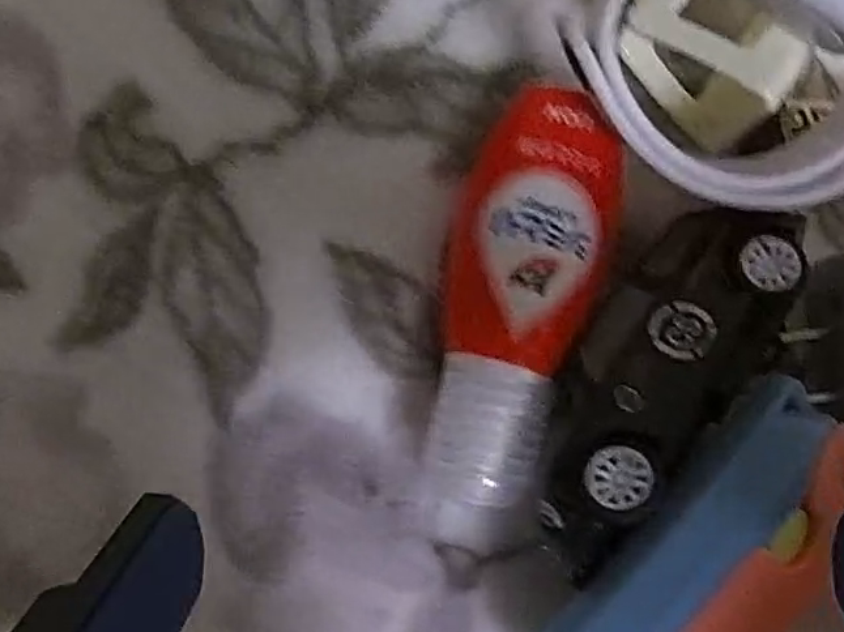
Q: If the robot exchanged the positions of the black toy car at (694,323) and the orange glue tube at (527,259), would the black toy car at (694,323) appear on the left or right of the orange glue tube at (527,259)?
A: left
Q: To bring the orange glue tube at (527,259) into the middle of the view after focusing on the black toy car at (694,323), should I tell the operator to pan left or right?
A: left
